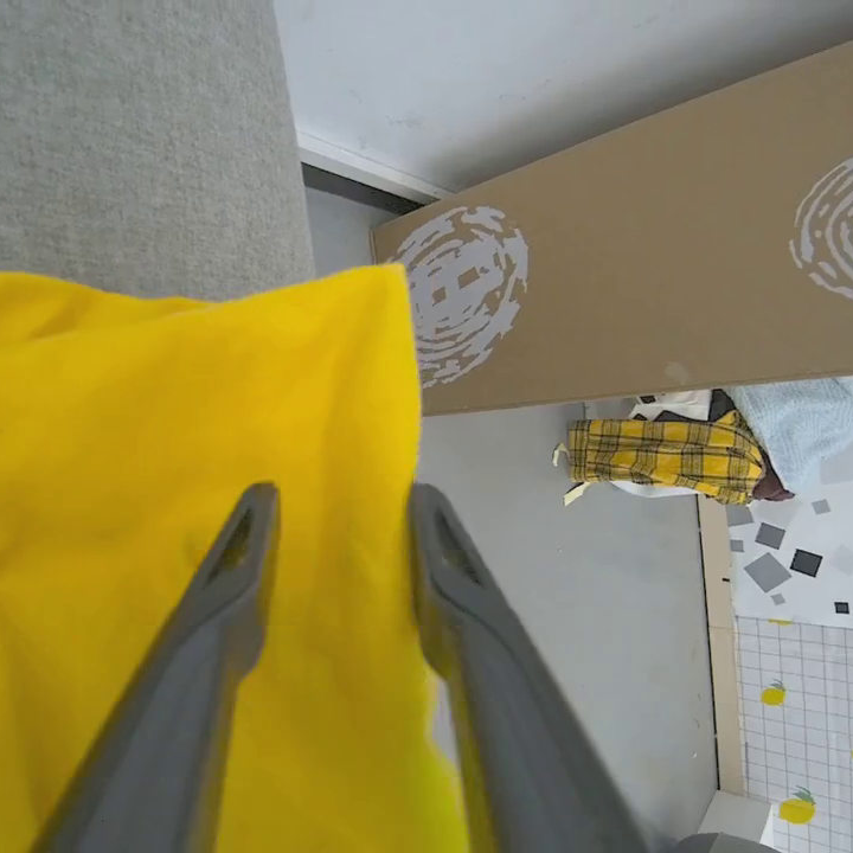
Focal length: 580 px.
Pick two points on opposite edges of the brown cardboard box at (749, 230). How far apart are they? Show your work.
True size: about 25.9 cm
Edges: (735, 86), (765, 380)
Size in pixels = sqrt((765 - 735)^2 + (380 - 86)^2) = 296 px
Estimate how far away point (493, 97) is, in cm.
55.5
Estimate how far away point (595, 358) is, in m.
0.582
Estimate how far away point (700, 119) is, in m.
0.511
